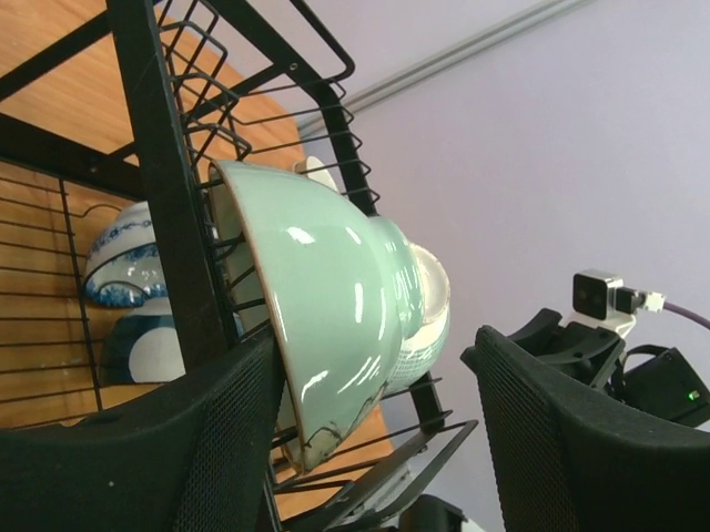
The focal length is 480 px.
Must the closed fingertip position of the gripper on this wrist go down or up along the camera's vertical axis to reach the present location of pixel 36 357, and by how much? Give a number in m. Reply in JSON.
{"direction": "down", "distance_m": 0.045}

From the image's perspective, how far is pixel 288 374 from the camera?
13.2 centimetres

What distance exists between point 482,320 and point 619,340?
487 millimetres

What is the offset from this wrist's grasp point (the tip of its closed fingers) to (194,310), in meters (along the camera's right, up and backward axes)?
(-0.057, 0.006, -0.002)

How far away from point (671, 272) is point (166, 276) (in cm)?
86.4

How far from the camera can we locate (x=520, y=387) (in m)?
0.099

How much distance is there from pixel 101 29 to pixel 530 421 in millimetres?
289

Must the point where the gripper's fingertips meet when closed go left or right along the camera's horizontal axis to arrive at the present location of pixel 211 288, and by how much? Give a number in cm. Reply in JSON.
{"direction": "left", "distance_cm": 5.2}

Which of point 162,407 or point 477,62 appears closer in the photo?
point 162,407

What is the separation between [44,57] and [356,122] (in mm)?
799

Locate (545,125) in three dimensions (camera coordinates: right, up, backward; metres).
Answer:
(0.359, 0.265, -0.884)

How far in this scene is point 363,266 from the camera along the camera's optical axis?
0.157 m

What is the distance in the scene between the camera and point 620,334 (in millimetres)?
425

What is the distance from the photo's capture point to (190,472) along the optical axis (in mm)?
78

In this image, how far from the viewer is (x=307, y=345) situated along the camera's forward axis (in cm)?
13.5

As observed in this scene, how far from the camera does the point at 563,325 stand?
0.454 meters

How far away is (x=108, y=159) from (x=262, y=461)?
1.129ft

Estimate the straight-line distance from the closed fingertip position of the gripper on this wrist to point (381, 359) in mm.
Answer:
14

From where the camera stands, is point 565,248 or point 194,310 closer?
point 194,310

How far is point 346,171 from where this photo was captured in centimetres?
36.3

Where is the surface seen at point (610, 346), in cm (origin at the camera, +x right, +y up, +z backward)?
(22.0, -6.9, -39.8)

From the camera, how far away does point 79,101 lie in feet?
1.574

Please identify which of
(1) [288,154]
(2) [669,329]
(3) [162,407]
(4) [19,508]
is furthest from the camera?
(1) [288,154]

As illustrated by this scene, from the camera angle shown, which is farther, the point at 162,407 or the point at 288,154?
the point at 288,154

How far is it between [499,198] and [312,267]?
32.35 inches

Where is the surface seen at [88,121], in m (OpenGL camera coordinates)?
(-0.260, 0.141, -0.480)

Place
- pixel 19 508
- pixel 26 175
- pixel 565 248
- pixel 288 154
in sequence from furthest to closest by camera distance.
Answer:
pixel 288 154 → pixel 565 248 → pixel 26 175 → pixel 19 508
